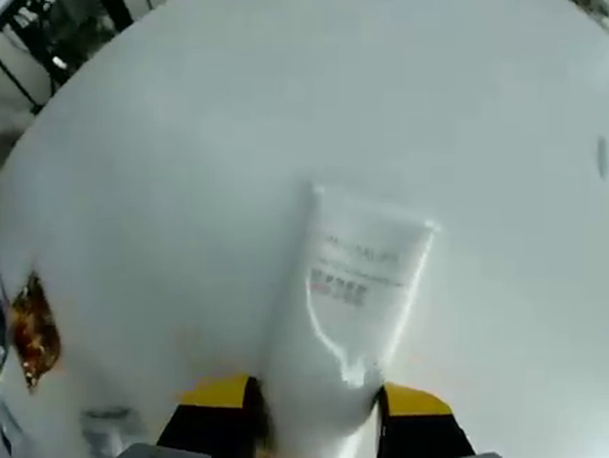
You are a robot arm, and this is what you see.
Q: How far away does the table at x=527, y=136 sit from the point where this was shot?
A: 156 mm
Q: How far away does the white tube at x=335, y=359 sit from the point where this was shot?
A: 97 mm
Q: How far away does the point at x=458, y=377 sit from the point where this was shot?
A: 115 mm
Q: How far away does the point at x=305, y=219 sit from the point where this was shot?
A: 139 mm
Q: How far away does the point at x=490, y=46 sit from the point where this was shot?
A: 188 mm
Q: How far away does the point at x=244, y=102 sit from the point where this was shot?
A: 166 mm
